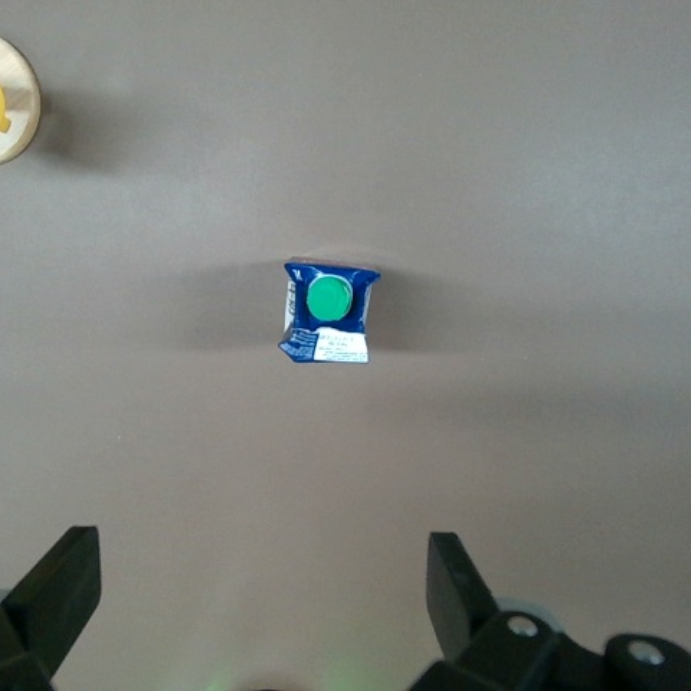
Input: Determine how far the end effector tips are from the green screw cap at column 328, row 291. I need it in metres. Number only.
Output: 0.251
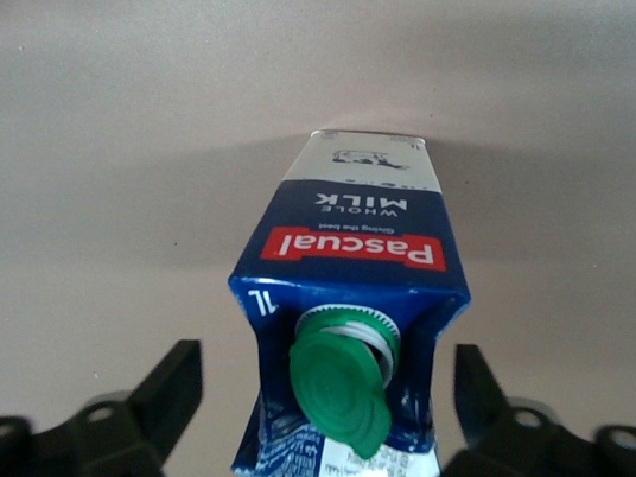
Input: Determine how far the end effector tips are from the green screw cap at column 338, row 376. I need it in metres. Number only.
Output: 0.049
